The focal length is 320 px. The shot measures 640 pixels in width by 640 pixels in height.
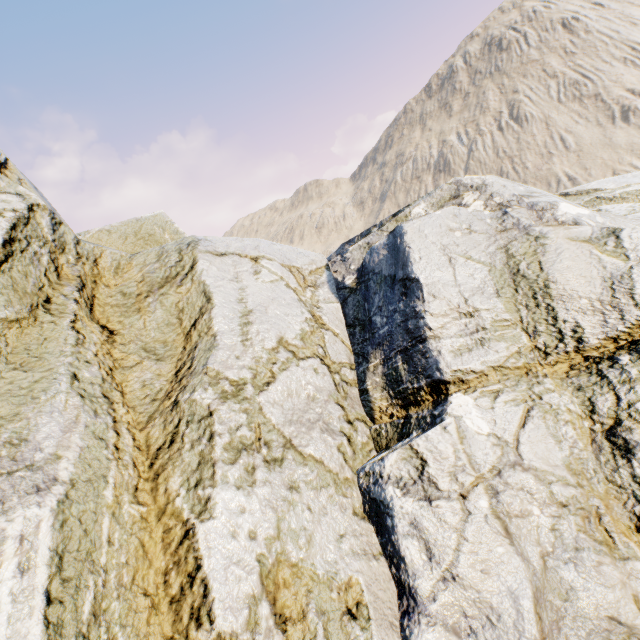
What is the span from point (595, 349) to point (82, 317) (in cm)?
669

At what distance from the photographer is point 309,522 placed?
3.38 metres

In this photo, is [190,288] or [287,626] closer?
[287,626]

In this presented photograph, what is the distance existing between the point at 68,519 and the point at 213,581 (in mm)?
1223

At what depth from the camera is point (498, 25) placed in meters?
71.6

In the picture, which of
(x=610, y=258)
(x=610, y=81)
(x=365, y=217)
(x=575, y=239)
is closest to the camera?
(x=610, y=258)

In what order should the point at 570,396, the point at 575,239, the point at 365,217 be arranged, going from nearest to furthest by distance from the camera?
the point at 570,396 → the point at 575,239 → the point at 365,217

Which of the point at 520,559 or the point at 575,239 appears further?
the point at 575,239

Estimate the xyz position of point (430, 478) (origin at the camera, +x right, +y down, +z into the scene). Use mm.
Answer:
(1220, 1750, 3533)

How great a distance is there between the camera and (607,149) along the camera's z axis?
43.6 meters

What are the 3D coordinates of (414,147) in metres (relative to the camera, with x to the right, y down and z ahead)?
(22.13, -40.40, 74.94)

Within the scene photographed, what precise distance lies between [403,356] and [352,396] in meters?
1.09

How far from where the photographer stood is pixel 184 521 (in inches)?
116

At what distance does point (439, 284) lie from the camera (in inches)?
190

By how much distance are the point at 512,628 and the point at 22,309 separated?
5.92 meters

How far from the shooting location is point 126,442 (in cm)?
333

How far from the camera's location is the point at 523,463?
3439mm

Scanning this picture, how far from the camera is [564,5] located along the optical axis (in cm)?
6166

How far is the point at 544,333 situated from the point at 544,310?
1.13 feet

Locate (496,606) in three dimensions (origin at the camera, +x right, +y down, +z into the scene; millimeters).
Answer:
(1548, 2513, 2807)

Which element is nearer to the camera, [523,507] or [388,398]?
[523,507]

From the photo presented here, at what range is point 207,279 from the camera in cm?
525

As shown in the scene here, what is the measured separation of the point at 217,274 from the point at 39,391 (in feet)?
9.65
